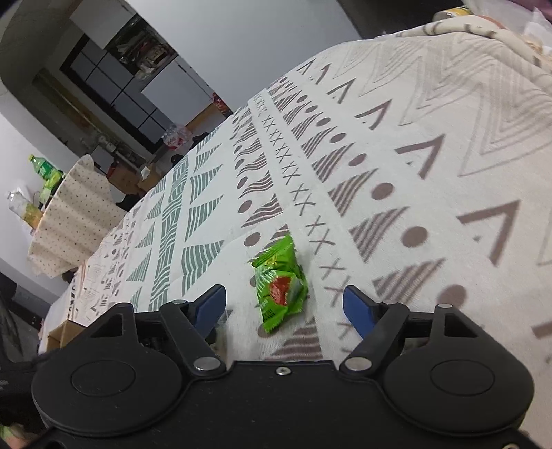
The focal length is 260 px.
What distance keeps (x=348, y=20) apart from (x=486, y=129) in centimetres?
140.3

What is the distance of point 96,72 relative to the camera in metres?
2.058

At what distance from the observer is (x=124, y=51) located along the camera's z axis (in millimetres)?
1978

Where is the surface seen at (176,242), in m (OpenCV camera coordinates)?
(-0.147, 0.022, 0.335)

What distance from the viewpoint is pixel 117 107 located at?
2475mm

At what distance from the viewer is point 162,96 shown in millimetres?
2148

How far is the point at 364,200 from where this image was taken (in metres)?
0.184

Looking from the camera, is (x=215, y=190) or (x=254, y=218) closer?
(x=254, y=218)

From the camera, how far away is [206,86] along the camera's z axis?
2205 mm

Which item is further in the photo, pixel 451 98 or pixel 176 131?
pixel 176 131

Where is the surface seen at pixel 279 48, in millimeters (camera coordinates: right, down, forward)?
(-18, -945, 1122)

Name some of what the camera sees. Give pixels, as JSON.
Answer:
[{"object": "box", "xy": [66, 332]}]

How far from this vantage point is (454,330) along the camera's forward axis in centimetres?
7.1

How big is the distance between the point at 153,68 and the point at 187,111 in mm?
609

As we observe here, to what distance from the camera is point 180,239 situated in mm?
336

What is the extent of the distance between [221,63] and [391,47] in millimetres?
1190

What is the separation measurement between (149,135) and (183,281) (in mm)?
3326

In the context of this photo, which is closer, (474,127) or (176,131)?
(474,127)
